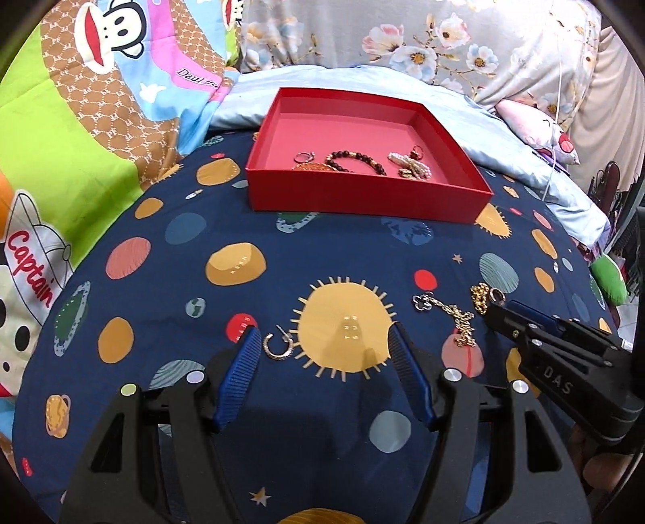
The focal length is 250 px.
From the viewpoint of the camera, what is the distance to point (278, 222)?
21.3 centimetres

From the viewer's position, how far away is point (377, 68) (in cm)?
84.7

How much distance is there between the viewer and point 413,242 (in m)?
0.209

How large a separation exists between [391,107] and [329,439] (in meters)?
0.438

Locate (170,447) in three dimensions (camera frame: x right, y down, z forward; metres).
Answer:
(-0.082, 0.100, 0.086)

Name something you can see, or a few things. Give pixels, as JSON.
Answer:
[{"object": "cartoon blanket", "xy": [30, 261]}]

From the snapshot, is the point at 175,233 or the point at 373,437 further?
the point at 175,233

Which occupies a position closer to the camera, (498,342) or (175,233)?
(498,342)

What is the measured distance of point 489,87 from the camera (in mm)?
762

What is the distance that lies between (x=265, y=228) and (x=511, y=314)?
0.204 meters

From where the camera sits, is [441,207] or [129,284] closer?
[129,284]

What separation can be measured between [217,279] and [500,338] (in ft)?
0.718

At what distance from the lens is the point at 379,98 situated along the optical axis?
13.01 inches

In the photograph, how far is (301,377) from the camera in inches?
5.02

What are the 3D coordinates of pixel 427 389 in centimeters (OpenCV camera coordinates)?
(3.5, 4.2, 6.9)

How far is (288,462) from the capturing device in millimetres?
94

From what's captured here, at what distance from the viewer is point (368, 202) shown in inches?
8.46

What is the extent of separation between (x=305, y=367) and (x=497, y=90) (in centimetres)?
137.3
